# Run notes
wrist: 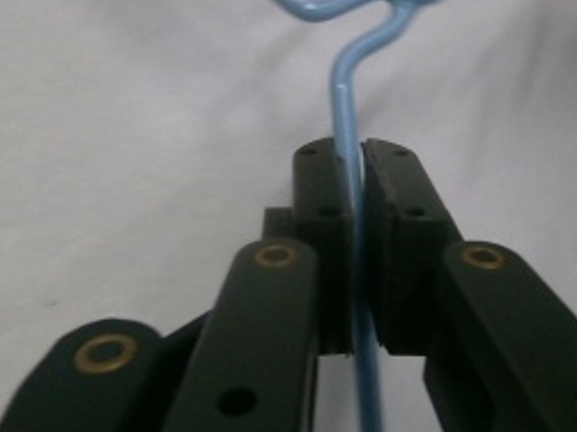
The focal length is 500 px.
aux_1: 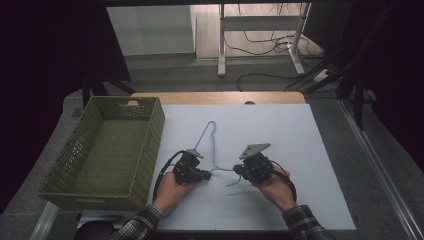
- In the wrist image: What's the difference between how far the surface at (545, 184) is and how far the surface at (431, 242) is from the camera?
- 2.3 inches
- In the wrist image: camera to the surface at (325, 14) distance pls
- 4.9 inches
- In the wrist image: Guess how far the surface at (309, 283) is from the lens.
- 2.6 inches
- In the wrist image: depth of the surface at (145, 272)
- 3.9 inches
